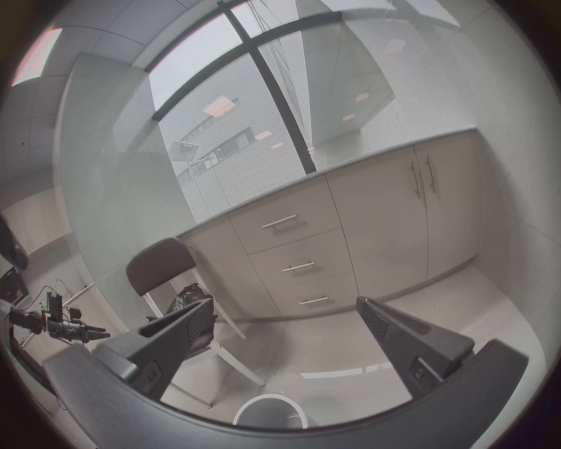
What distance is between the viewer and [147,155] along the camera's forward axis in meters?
1.019

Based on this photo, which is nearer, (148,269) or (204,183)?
(148,269)

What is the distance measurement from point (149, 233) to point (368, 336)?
1.545 m

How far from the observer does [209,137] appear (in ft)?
3.359

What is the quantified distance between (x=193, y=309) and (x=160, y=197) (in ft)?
4.764

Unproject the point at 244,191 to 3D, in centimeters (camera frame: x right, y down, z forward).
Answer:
(-27.7, -24.9, 113.6)

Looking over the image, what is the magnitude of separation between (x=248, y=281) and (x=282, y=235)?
0.339 metres

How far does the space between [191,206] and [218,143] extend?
2.147 feet

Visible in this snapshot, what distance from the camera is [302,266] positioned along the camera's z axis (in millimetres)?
650

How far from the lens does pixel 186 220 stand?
1.306 meters

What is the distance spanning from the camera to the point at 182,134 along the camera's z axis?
3.483 ft

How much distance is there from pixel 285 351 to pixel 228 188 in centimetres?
117.2

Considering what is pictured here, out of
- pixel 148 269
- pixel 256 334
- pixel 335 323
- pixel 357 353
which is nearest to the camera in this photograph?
pixel 357 353

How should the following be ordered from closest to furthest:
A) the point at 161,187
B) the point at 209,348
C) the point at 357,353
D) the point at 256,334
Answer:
the point at 209,348, the point at 357,353, the point at 256,334, the point at 161,187

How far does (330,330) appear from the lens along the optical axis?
699mm

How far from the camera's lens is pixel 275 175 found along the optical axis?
103.8 centimetres

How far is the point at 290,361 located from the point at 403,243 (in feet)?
2.570

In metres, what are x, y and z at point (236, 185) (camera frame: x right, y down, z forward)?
(-0.344, -0.304, 1.133)

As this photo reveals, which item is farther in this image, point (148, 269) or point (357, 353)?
point (148, 269)

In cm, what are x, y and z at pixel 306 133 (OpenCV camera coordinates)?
(17.1, -59.0, 88.9)

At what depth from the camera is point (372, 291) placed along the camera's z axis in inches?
25.03

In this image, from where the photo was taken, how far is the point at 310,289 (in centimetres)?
70.2

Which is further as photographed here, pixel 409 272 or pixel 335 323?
pixel 335 323
